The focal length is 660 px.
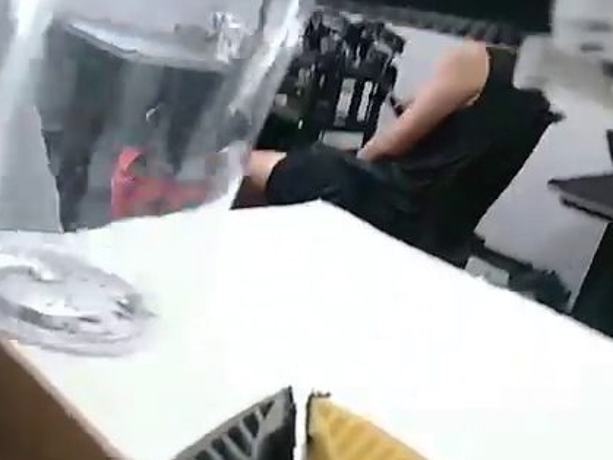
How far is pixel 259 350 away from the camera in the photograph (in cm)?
46.1

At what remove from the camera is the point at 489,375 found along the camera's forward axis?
47.9cm

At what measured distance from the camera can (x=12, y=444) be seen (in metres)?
0.313

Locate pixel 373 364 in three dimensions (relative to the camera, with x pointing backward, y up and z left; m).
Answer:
(-0.468, -0.096, -0.048)

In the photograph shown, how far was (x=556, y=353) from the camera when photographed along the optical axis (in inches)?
21.07

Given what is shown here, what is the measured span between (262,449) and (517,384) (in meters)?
0.408

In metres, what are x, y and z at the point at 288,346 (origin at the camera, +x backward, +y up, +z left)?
(-0.474, -0.084, 0.013)

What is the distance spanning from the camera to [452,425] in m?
0.410

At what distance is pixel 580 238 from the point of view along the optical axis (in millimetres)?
1956

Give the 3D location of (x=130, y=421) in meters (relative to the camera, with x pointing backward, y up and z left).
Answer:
(-0.361, -0.104, 0.096)

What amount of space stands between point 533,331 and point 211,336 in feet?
0.940

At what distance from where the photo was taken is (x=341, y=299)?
22.34 inches

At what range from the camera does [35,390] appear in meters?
0.306

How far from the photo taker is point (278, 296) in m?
0.553

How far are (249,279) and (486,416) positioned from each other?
0.239m

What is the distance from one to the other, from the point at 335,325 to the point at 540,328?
19.8 centimetres
